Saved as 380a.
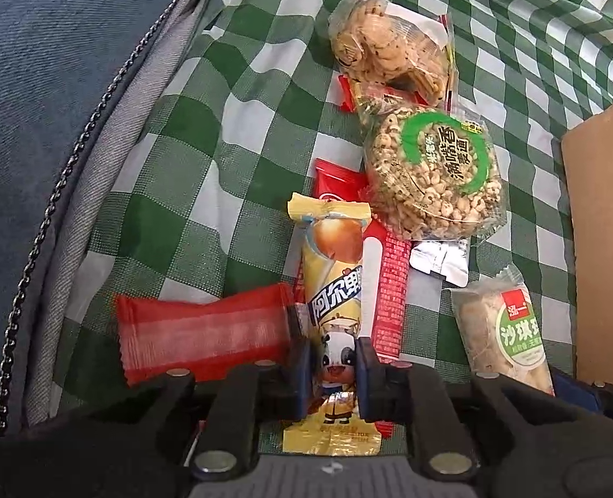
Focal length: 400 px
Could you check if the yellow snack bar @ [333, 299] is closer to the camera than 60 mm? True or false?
false
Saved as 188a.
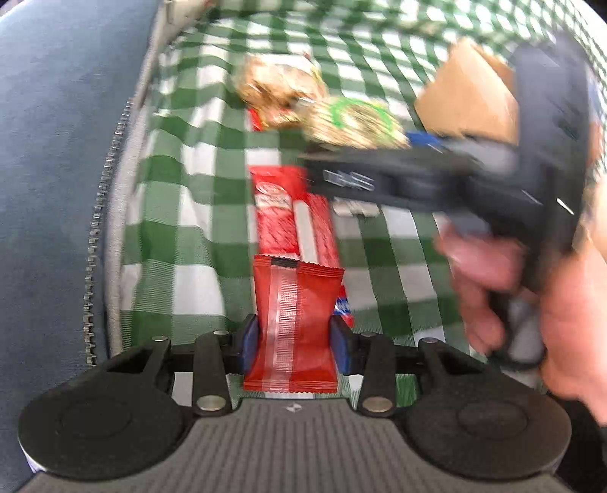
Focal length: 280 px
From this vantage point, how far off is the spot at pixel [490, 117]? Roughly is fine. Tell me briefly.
208 mm, roughly.
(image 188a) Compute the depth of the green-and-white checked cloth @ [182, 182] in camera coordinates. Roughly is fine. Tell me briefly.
Somewhere near 189 mm.
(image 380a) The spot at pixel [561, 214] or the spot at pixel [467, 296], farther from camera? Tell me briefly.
The spot at pixel [561, 214], by depth.
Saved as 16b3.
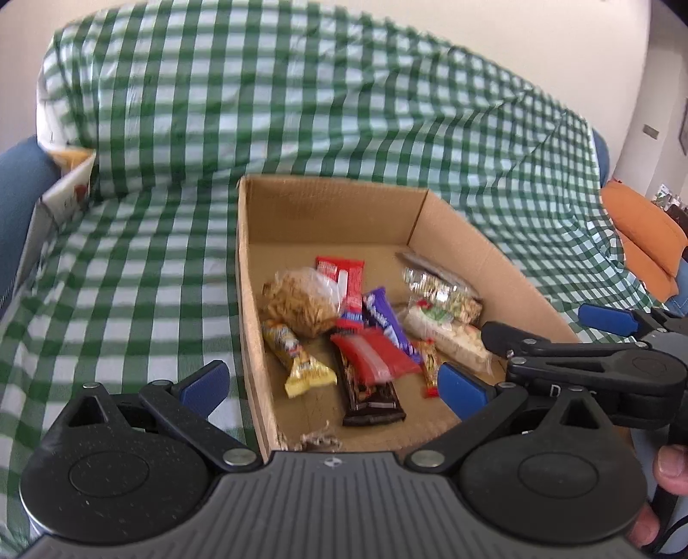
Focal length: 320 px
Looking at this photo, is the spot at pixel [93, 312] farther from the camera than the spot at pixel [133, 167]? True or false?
false
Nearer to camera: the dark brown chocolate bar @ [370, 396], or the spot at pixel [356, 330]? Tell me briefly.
The nearer one is the dark brown chocolate bar @ [370, 396].
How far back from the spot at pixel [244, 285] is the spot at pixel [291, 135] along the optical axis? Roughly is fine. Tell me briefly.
The spot at pixel [291, 135] is 340 mm farther back.
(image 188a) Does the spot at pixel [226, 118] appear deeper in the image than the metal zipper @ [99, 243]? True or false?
true
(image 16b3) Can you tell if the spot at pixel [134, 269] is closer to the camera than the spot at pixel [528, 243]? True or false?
true
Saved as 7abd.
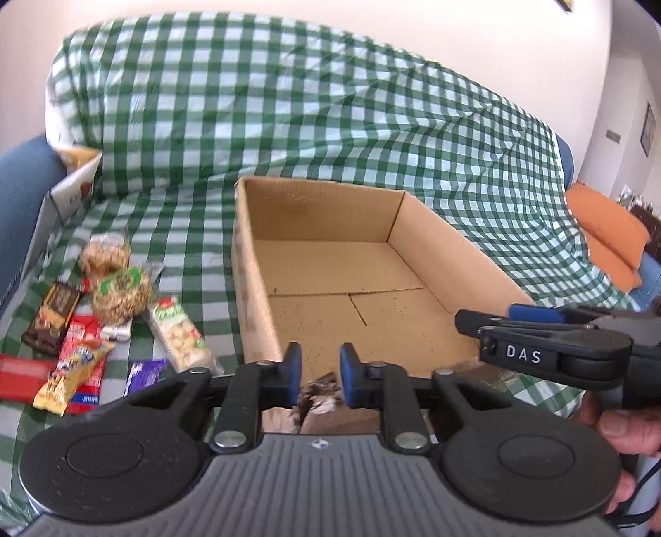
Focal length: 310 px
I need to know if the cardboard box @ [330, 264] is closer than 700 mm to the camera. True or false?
true
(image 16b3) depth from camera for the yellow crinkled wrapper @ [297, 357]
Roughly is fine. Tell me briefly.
The depth is 249 mm.
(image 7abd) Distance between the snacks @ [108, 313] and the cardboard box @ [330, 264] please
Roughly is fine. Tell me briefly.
It's about 314 mm.
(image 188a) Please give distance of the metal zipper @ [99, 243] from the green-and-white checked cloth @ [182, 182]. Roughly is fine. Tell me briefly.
About 74 mm apart.
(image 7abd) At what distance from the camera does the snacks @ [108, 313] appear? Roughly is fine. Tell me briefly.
280 mm, roughly.
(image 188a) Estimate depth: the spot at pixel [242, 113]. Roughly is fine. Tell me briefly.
It's about 248 mm away.
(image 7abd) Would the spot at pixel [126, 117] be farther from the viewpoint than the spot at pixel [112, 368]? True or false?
true
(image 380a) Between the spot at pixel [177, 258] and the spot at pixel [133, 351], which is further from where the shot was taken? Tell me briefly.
The spot at pixel [177, 258] is more distant.
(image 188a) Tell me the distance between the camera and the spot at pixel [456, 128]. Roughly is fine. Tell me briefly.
Estimated at 260 mm.
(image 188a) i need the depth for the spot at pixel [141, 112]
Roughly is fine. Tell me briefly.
211 mm.
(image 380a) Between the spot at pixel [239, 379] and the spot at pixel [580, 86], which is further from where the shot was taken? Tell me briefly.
Probably the spot at pixel [580, 86].
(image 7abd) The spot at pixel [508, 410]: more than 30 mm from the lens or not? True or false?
true
